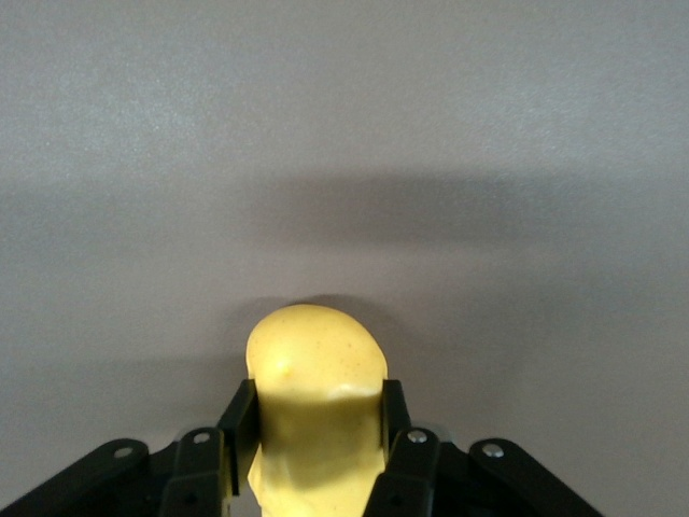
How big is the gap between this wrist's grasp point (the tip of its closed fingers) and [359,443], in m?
0.023

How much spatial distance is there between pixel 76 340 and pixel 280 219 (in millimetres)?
101

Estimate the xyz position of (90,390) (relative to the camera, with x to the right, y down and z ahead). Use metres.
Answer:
(-0.112, 0.055, 0.180)

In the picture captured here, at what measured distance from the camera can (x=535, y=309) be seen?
0.186 meters

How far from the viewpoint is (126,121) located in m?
0.157

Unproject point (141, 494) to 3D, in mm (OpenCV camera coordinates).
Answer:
(-52, 58, 104)

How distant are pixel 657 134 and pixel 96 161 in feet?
0.742

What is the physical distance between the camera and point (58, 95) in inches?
6.03

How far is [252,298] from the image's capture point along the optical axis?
0.176 m

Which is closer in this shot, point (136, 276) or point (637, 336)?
point (136, 276)

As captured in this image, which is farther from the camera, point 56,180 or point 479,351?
point 479,351

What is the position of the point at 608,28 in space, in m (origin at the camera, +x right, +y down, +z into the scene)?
(0.102, -0.091, 0.161)

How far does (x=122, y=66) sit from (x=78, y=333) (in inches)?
4.28

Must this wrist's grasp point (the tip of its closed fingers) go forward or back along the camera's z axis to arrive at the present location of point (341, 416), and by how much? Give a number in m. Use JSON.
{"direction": "back", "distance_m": 0.021}

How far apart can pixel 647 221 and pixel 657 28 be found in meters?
0.076

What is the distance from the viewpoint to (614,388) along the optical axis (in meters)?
0.198

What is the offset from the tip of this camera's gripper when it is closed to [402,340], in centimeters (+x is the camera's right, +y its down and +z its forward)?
(3.4, -2.8, 2.1)

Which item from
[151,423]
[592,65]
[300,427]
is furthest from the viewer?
[151,423]

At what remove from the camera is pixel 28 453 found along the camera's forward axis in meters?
0.184

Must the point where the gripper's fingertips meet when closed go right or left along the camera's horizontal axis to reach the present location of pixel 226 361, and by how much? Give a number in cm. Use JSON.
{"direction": "left", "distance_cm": 4.2}

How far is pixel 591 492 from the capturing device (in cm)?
21.1

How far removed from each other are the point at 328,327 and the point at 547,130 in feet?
0.388

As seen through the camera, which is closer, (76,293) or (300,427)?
(300,427)

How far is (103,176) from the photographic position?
6.33 inches

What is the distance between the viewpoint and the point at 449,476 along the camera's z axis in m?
0.106

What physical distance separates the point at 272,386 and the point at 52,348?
104 mm

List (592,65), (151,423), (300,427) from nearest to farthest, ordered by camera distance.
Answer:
1. (300,427)
2. (592,65)
3. (151,423)
